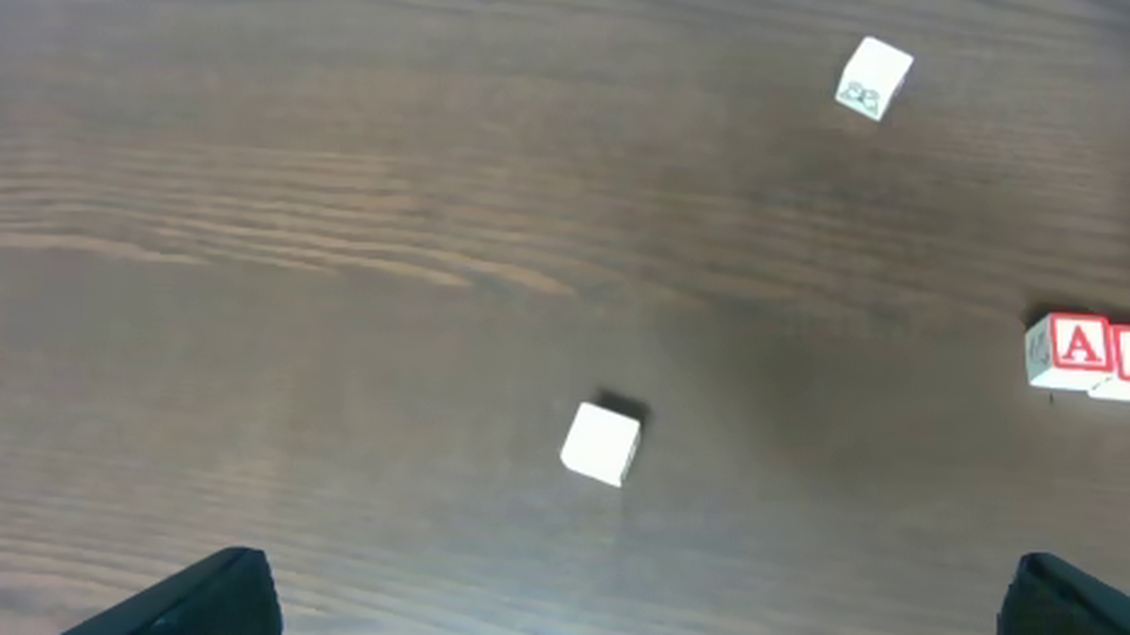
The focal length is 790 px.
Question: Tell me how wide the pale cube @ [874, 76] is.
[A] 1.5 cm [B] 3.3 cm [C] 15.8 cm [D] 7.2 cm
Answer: B

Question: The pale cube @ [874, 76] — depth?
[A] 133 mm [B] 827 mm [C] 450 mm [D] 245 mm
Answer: C

